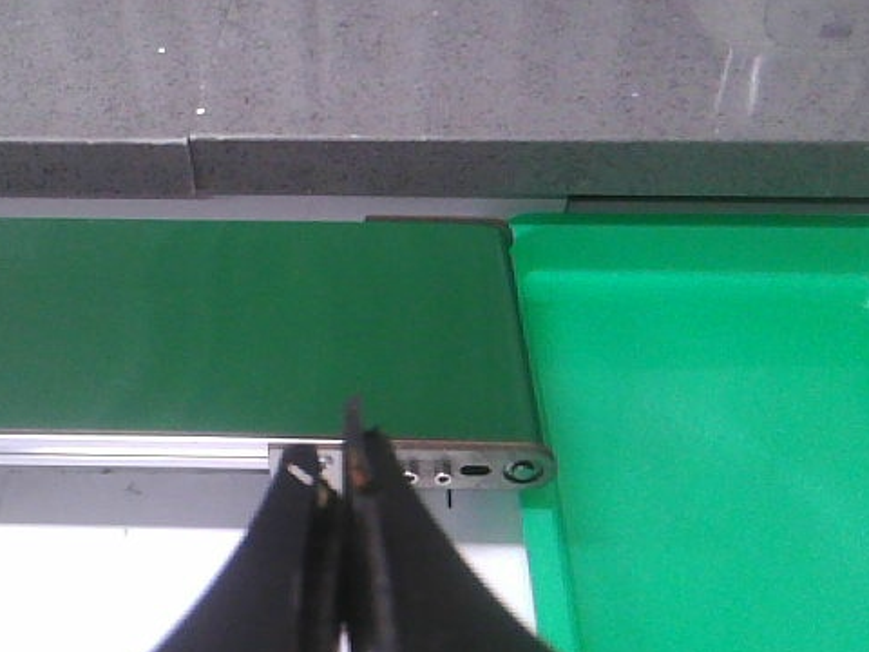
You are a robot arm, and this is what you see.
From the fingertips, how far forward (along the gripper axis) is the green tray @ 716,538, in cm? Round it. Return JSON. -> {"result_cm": 24}
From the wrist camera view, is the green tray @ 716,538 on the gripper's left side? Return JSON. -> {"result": false}
